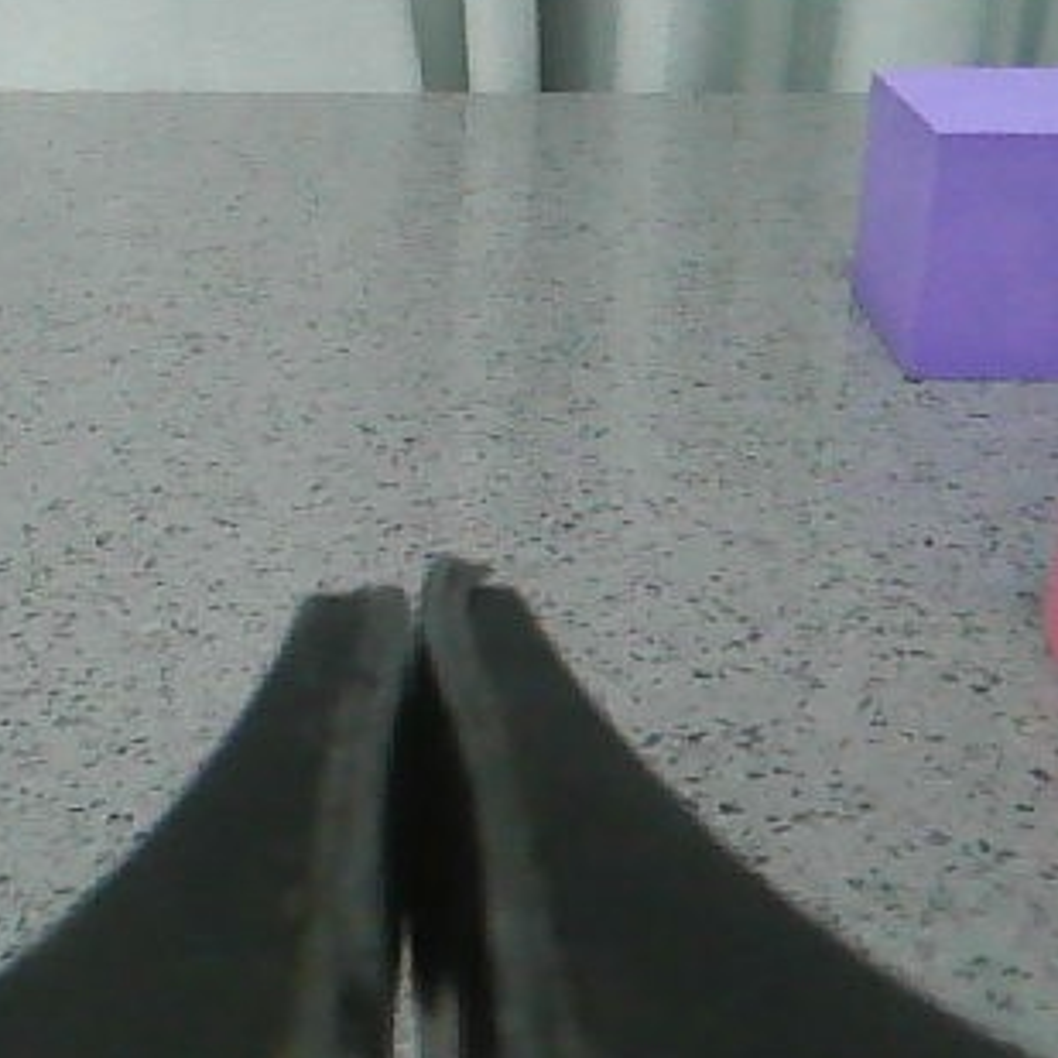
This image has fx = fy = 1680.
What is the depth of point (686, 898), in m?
0.073
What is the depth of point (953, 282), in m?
0.383
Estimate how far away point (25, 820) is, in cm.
25.0
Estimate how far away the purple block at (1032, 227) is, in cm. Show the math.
True size ≈ 7.5 cm
Endpoints: (1028, 378), (1038, 70)
Size in the image = √((1038 − 1028)² + (378 − 70)²) = 308 px
Distance from the camera = focal length × true size ÷ size in the image = 1680 × 7.5 ÷ 308 = 40.9 cm
